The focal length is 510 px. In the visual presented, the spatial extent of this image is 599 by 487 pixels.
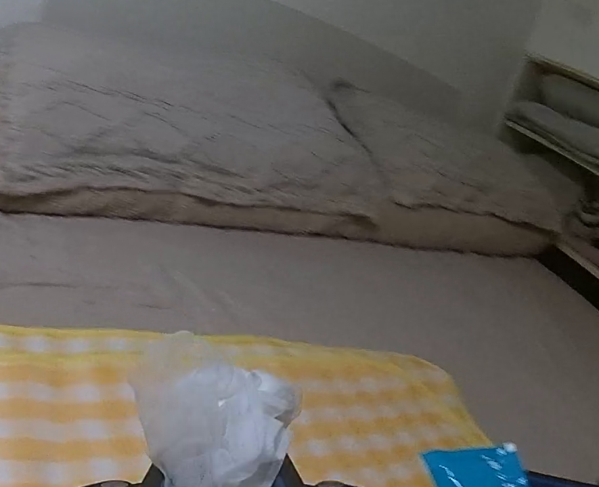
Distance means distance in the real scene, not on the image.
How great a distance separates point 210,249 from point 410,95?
93.7cm

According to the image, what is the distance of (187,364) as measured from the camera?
0.432ft

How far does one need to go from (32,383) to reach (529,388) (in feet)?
2.285

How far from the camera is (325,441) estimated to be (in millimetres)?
445

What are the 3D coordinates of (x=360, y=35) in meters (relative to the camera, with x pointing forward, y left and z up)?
(1.251, -0.172, 0.552)

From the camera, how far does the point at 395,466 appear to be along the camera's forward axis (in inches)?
17.78

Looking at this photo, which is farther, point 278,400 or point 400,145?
point 400,145

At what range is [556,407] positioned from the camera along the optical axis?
70.0 cm

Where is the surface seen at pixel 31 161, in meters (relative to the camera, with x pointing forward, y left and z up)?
(0.625, 0.361, 0.128)

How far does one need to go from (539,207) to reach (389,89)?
531 mm

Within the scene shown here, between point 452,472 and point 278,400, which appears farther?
point 452,472

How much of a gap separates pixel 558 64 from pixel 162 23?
123.3 centimetres

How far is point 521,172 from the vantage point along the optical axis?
137.7 cm

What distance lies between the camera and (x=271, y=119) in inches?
36.49

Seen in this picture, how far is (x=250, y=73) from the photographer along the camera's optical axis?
99.8 cm

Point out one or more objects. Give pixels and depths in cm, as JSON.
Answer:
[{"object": "crumpled white plastic bag", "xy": [222, 441], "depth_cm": 11.8}]

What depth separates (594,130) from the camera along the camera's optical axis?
1.326 metres
